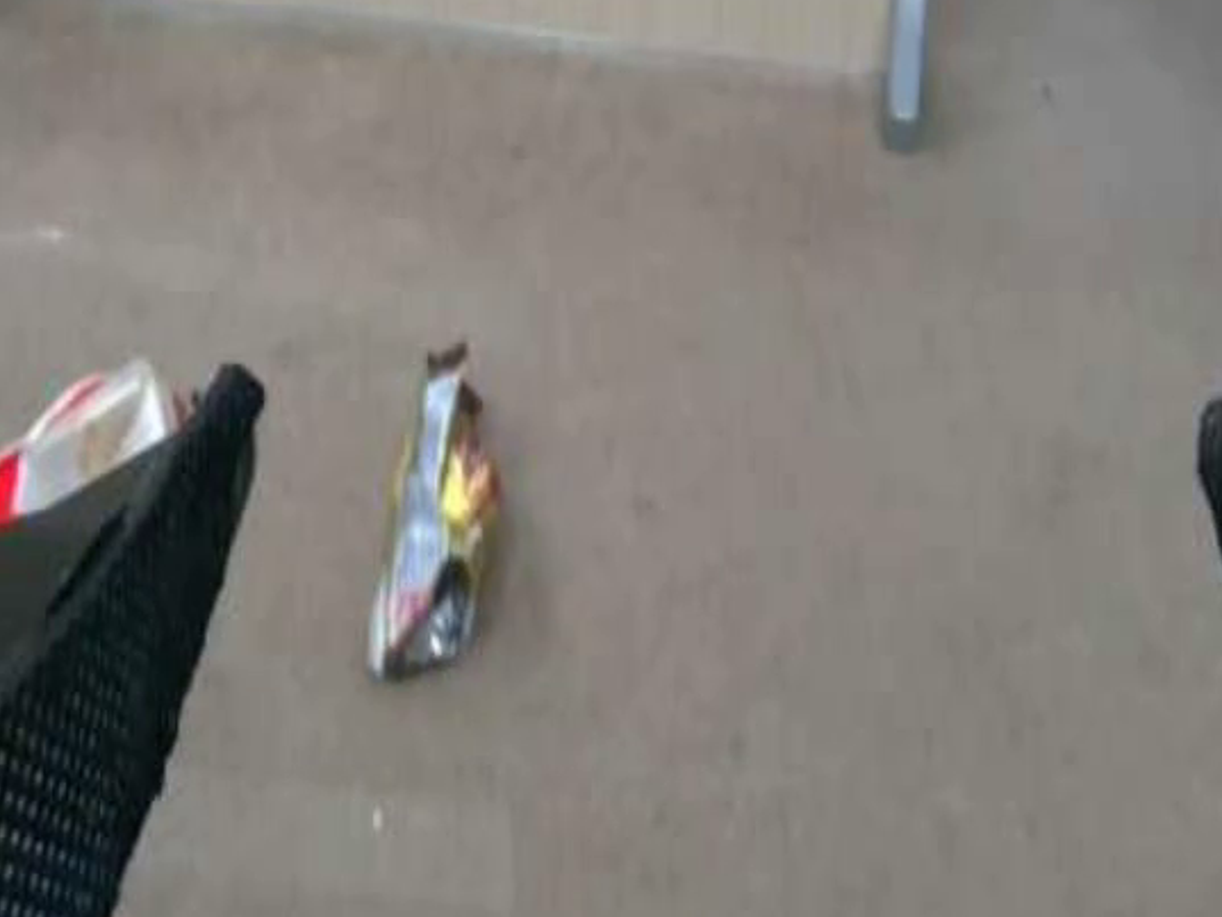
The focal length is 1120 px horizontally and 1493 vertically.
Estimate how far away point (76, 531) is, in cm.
9.4
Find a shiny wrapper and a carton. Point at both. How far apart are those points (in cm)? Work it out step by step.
Shiny wrapper: pixel (440, 522), depth: about 67.0 cm
Carton: pixel (44, 453), depth: about 64.0 cm
Gap in the image plane: about 22.5 cm
Depth gap = 67.0 - 64.0 = 3.0 cm
Total distance = sqrt(gap in the image plane^2 + depth gap^2) = sqrt(22.5^2 + 3.0^2) = 22.7 cm
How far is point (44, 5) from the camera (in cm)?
123.0
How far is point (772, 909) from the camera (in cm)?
53.3
